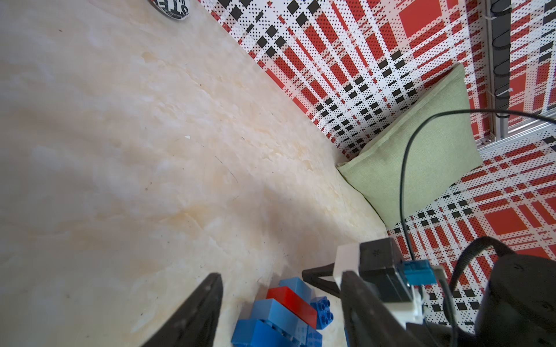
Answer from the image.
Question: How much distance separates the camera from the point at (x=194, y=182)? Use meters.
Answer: 0.233 m or so.

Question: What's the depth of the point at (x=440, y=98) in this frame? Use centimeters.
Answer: Maybe 51.8 cm.

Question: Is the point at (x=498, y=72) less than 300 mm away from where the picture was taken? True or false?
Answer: false

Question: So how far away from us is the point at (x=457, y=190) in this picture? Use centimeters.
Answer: It's roughly 73.6 cm from the lens.

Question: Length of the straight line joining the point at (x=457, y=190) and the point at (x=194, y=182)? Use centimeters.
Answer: approx 92.0 cm

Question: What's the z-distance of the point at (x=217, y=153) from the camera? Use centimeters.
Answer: I'd estimate 27.8 cm.

